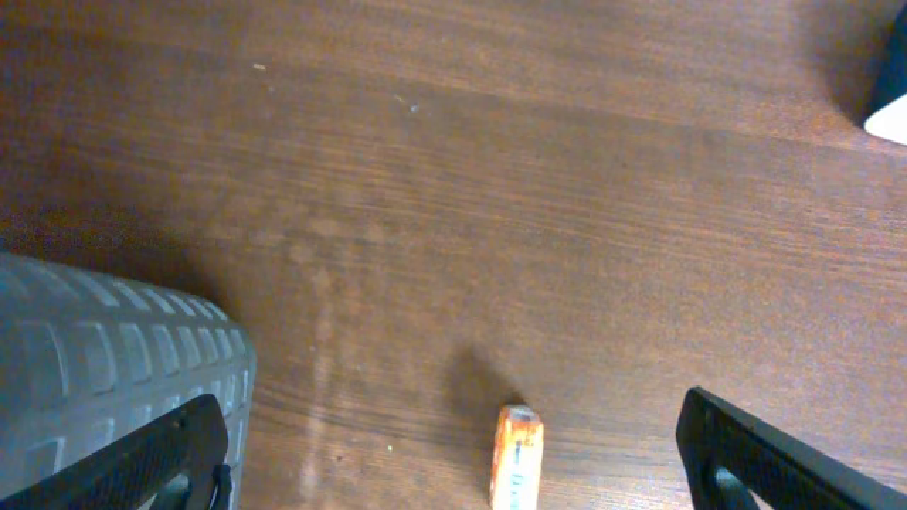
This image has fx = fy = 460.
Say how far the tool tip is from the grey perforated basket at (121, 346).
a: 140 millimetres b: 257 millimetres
a

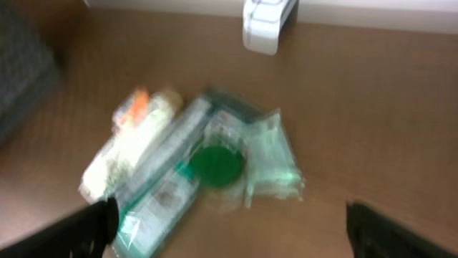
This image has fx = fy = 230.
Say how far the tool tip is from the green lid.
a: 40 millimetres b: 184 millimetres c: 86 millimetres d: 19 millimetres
b

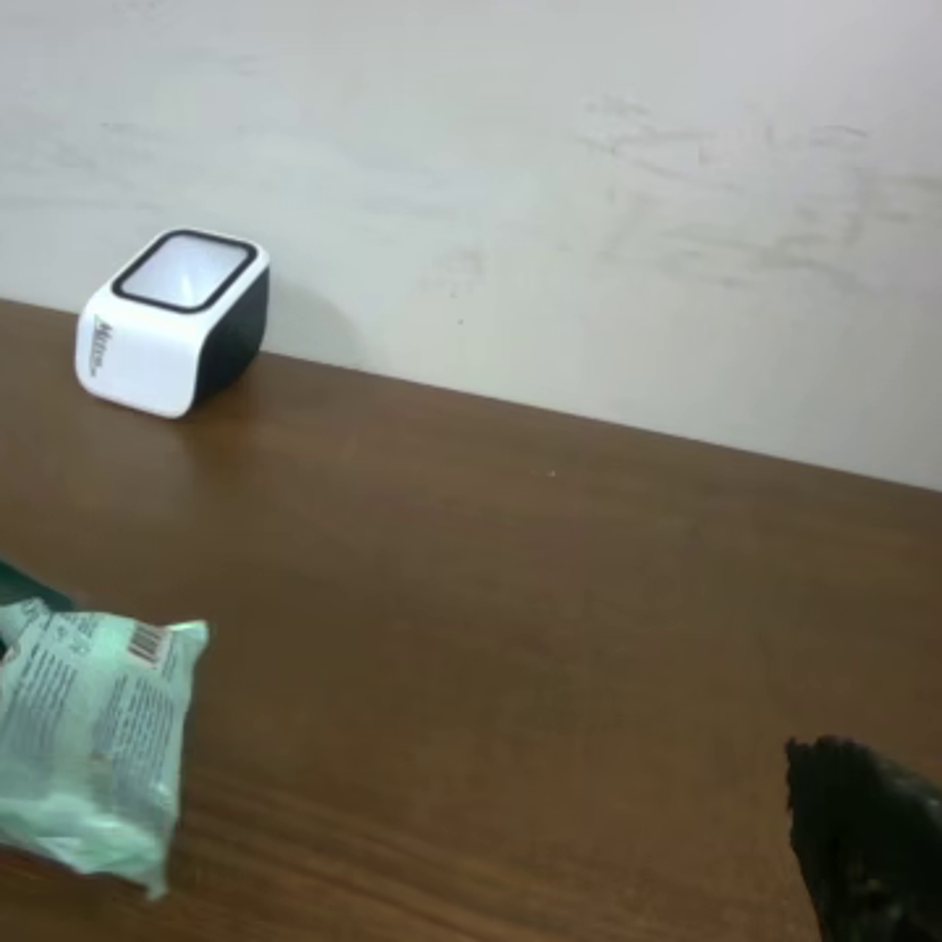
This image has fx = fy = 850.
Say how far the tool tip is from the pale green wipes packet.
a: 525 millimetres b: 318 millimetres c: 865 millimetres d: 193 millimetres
d

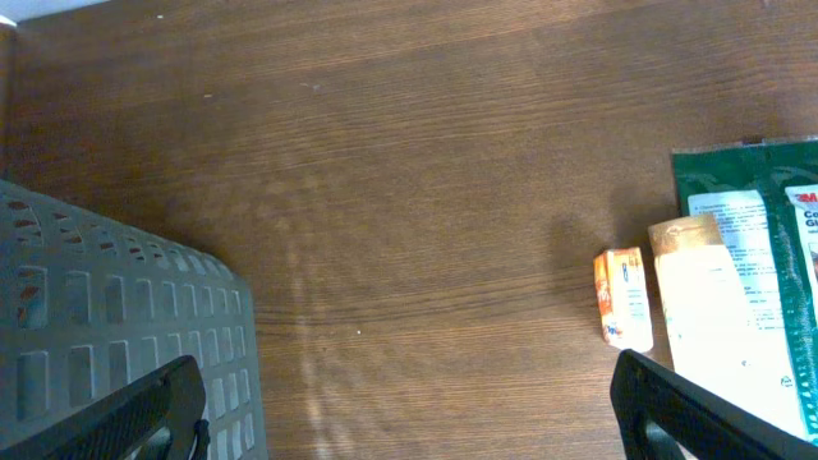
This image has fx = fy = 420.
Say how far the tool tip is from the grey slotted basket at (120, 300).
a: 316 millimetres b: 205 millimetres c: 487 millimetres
b

